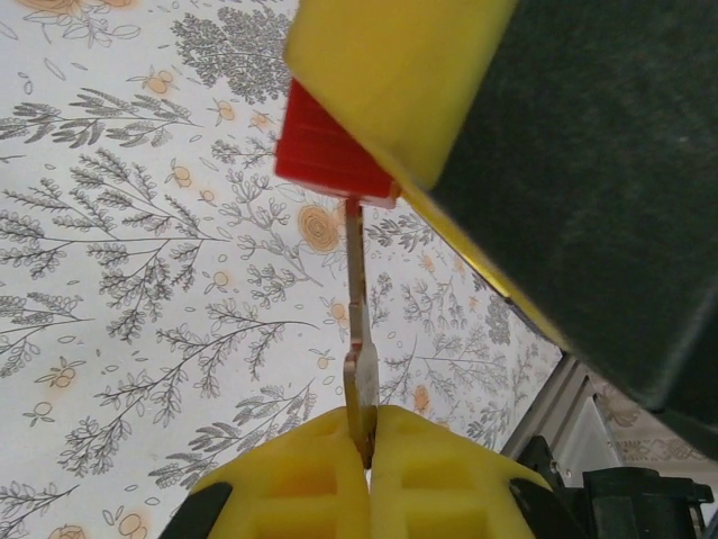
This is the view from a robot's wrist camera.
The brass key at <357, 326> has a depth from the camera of 8.4 cm.
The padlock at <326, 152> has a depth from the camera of 7.1 cm.
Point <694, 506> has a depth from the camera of 29.2 cm.
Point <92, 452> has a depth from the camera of 19.4 cm.
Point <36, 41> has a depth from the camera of 23.2 cm.
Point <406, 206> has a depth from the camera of 43.3 cm.
